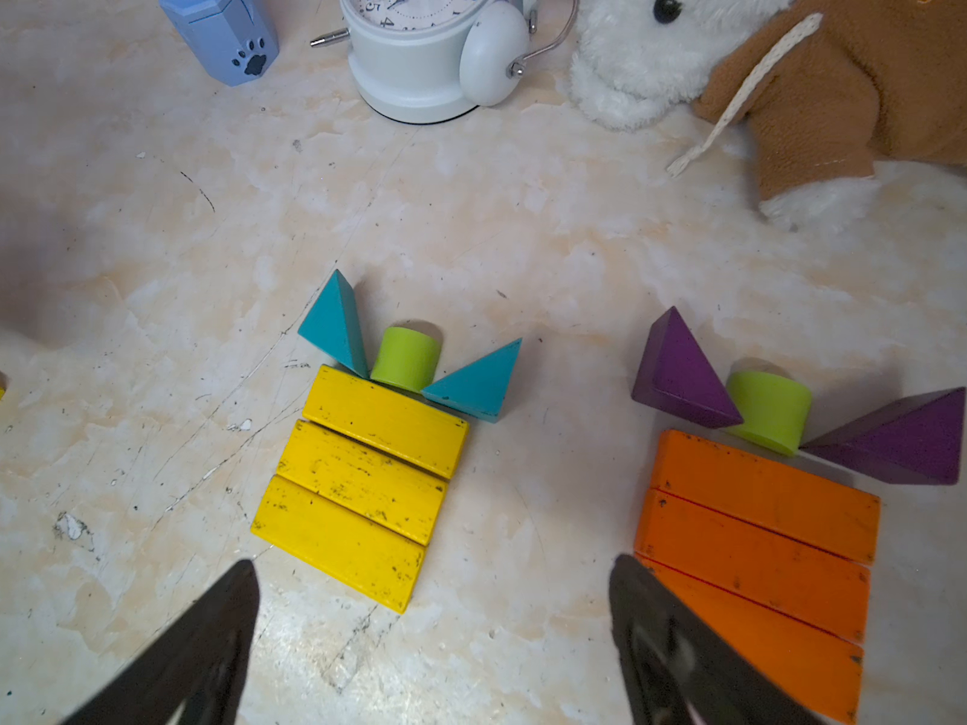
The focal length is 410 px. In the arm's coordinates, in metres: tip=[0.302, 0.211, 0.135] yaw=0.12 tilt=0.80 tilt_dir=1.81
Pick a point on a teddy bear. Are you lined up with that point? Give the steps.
Teddy bear: pixel (853, 84)
Spot straight below the gripper: (456, 543)
Offset right in the picture ≈ 0.192 m
Offset up in the picture ≈ 0.193 m
Picture right, in the arm's axes = (cos(yaw), sin(yaw)) = (cos(0.12), sin(0.12)) = (0.993, 0.120)
Picture up, in the arm's axes = (-sin(yaw), cos(yaw)) = (-0.120, 0.993)
Move = offset right · picture right + offset up · picture up = 0.192 · (0.993, 0.120) + 0.193 · (-0.120, 0.993) = (0.167, 0.215) m
Goal = tip + move = (0.302, 0.211) + (0.167, 0.215) = (0.469, 0.426) m
Length of the move = √(0.167² + 0.215²) = 0.272 m
Lined up (within 0.02 m)? 0.272 ≥ 0.02, so no
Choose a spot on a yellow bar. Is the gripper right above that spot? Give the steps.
Yellow bar: pixel (378, 487)
Spot straight below the gripper: (456, 543)
Offset right in the picture ≈ -0.040 m
Offset up in the picture ≈ 0.026 m
Picture right, in the arm's axes = (cos(yaw), sin(yaw)) = (cos(0.12), sin(0.12)) = (0.993, 0.120)
Picture up, in the arm's axes = (-sin(yaw), cos(yaw)) = (-0.120, 0.993)
Move = offset right · picture right + offset up · picture up = -0.040 · (0.993, 0.120) + 0.026 · (-0.120, 0.993) = (-0.043, 0.021) m
Goal = tip + move = (0.302, 0.211) + (-0.043, 0.021) = (0.259, 0.232) m
Length of the move = √((-0.043)² + 0.021²) = 0.048 m
Lined up (within 0.02 m)? 0.048 ≥ 0.02, so no
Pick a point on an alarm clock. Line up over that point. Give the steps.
Alarm clock: pixel (438, 56)
Spot straight below the gripper: (456, 543)
Offset right in the picture ≈ -0.004 m
Offset up in the picture ≈ 0.250 m
Picture right, in the arm's axes = (cos(yaw), sin(yaw)) = (cos(0.12), sin(0.12)) = (0.993, 0.120)
Picture up, in the arm's axes = (-sin(yaw), cos(yaw)) = (-0.120, 0.993)
Move = offset right · picture right + offset up · picture up = -0.004 · (0.993, 0.120) + 0.250 · (-0.120, 0.993) = (-0.034, 0.248) m
Goal = tip + move = (0.302, 0.211) + (-0.034, 0.248) = (0.268, 0.459) m
Length of the move = √((-0.034)² + 0.248²) = 0.250 m
Lined up before the move (within 0.02 m)? 0.250 ≥ 0.02, so no
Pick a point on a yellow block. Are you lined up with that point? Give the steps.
Yellow block: pixel (349, 547)
Spot straight below the gripper: (456, 543)
Offset right in the picture ≈ -0.054 m
Offset up in the picture ≈ -0.002 m
Picture right, in the arm's axes = (cos(yaw), sin(yaw)) = (cos(0.12), sin(0.12)) = (0.993, 0.120)
Picture up, in the arm's axes = (-sin(yaw), cos(yaw)) = (-0.120, 0.993)
Move = offset right · picture right + offset up · picture up = -0.054 · (0.993, 0.120) + (-0.002) · (-0.120, 0.993) = (-0.053, -0.008) m
Goal = tip + move = (0.302, 0.211) + (-0.053, -0.008) = (0.249, 0.203) m
Length of the move = √((-0.053)² + (-0.008)²) = 0.054 m
Lined up (within 0.02 m)? 0.054 ≥ 0.02, so no
